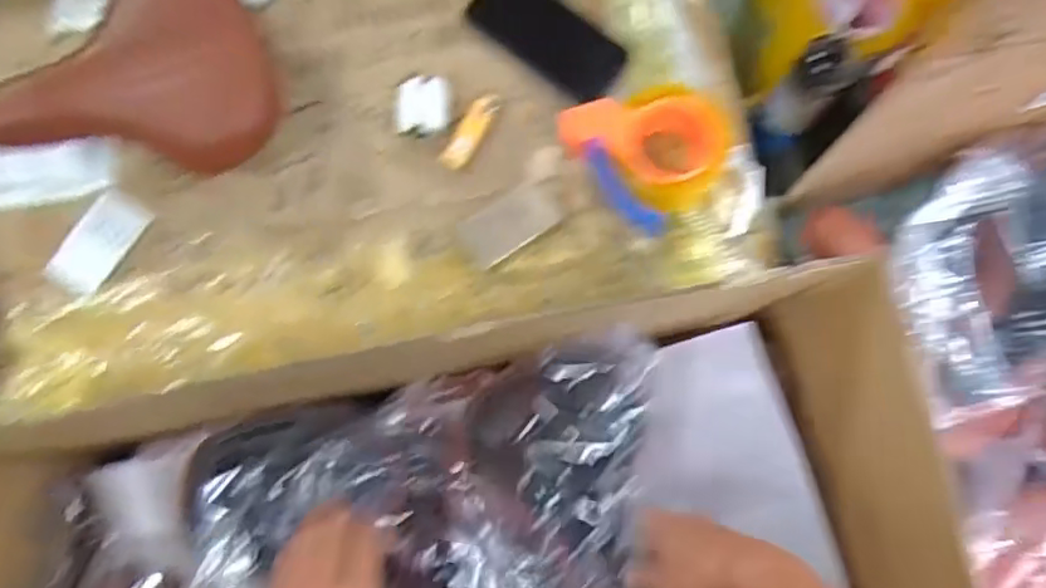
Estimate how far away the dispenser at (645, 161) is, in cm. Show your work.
Endpoints: (566, 109), (663, 233)
Physical size ≈ 14.7 cm
Size in the image = √((663 − 566)² + (233 − 109)²) = 157 px
Focal length ≈ 730 px
Depth = focal length × physical size ÷ size in the image = 730 × 14.7 ÷ 157 = 68.4 cm
